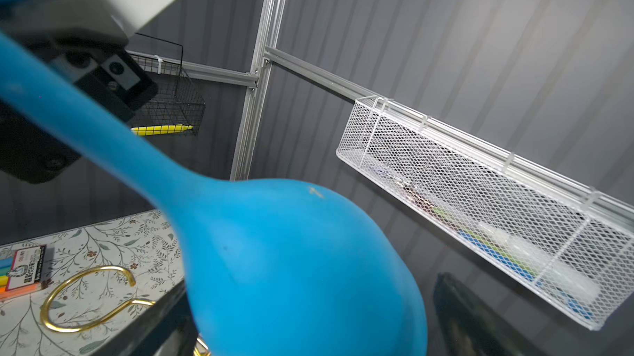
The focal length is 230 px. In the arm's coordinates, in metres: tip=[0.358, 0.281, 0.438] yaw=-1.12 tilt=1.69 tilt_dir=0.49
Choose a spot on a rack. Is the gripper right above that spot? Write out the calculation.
Rack: pixel (581, 249)
Spot straight below the gripper: (318, 285)
Error right in the picture: about 0.297 m
Error up in the picture: about 0.129 m
Picture right, in the arm's axes = (cos(yaw), sin(yaw)) = (cos(-1.12), sin(-1.12)) = (0.436, -0.900)
Picture up, in the arm's axes = (-sin(yaw), cos(yaw)) = (0.900, 0.436)
Move = error right * picture right + error up * picture up = 0.297 * (0.436, -0.900) + 0.129 * (0.900, 0.436) = (0.246, -0.211) m
New position = tip + move = (0.358, 0.281) + (0.246, -0.211) = (0.604, 0.070) m
Distance to move = sqrt(0.246^2 + (-0.211)^2) = 0.324 m
Lined up (within 0.02 m)? 0.324 >= 0.02, so no
